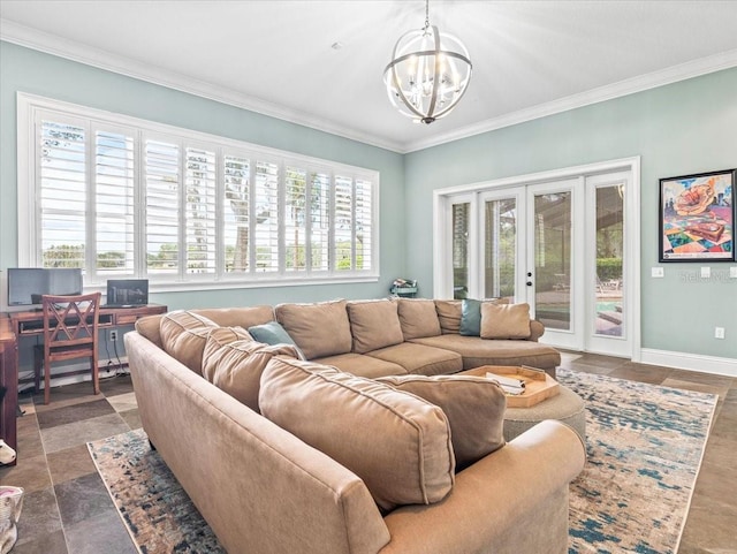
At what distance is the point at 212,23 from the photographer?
11.4 feet

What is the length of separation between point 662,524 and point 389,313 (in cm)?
220

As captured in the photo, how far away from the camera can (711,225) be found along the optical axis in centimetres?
412

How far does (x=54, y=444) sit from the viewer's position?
8.44 ft

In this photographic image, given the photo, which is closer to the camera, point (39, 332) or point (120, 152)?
point (39, 332)

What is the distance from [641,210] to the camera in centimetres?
458

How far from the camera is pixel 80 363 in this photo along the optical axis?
3.98 metres

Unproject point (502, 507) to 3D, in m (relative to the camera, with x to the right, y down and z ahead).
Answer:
(0.30, 0.51, 0.90)

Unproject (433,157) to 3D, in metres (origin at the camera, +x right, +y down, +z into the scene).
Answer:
(1.07, -1.98, 6.68)

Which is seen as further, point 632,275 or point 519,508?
point 632,275

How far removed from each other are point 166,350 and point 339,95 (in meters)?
3.95

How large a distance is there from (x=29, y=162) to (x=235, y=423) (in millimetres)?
3992

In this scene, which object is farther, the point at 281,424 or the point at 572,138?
the point at 572,138

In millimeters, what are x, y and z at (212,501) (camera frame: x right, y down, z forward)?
(-514, 740, 1333)

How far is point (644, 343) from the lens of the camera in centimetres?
458

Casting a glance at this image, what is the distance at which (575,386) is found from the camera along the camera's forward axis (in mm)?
3693

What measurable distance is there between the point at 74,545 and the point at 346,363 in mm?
1663

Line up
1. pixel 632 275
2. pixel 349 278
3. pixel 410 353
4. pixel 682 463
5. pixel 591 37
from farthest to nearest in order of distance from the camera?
pixel 349 278 > pixel 632 275 > pixel 591 37 > pixel 410 353 > pixel 682 463

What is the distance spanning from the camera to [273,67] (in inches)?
168

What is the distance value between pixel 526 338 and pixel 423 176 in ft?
13.1

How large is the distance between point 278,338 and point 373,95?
3.63 meters

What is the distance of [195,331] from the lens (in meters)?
1.98

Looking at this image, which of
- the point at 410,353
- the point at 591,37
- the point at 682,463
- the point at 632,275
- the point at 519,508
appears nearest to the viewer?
the point at 519,508
